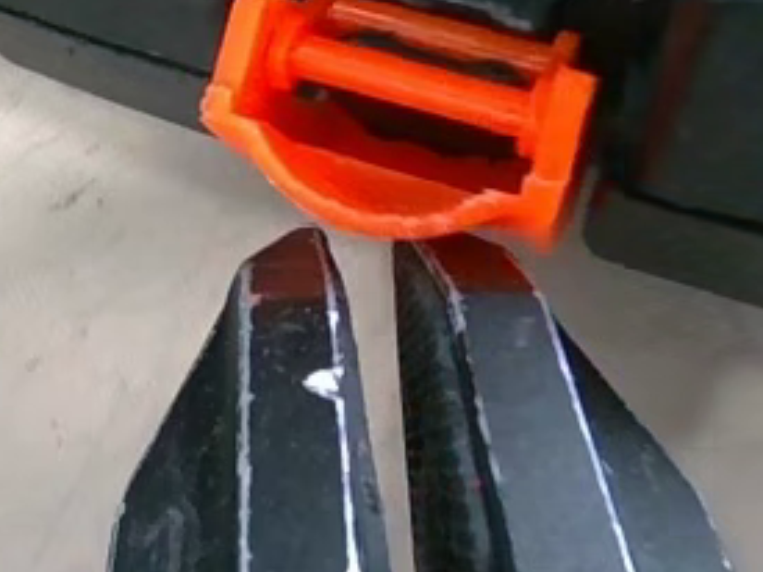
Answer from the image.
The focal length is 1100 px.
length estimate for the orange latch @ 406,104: 0.028 metres
